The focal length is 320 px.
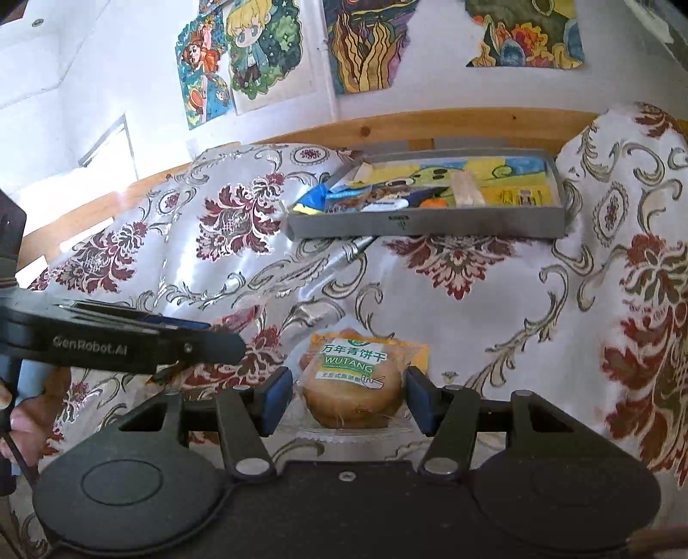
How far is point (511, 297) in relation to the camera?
25.6 cm

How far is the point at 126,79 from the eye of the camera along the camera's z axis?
88.5cm

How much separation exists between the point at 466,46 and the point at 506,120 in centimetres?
18.4

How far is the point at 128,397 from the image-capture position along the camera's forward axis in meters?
0.258

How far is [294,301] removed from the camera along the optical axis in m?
0.340

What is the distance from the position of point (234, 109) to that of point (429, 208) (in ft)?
2.384

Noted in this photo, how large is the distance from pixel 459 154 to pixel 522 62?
9.54 inches

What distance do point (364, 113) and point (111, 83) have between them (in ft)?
4.393

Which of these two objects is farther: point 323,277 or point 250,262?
point 250,262

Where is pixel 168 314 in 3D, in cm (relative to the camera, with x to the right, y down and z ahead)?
(-21.9, 2.2, 35.0)

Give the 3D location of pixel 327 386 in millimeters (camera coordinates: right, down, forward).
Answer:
(-8, 37, 129)

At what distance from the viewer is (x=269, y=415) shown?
0.094 metres

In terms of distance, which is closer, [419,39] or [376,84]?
[419,39]

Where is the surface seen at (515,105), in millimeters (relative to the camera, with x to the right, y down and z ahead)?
(316, -359, 468)

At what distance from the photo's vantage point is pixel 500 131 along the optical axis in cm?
45.4

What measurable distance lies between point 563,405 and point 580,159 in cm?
33.5

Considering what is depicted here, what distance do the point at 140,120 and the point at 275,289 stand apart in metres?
1.191

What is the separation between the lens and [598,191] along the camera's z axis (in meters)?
0.269

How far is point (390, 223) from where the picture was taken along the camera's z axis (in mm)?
363

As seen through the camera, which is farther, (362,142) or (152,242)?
(362,142)

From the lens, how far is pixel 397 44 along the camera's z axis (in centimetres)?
50.0

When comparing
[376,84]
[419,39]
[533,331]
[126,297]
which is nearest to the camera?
[533,331]

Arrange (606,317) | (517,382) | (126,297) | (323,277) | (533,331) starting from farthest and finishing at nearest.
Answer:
(126,297) → (323,277) → (533,331) → (517,382) → (606,317)
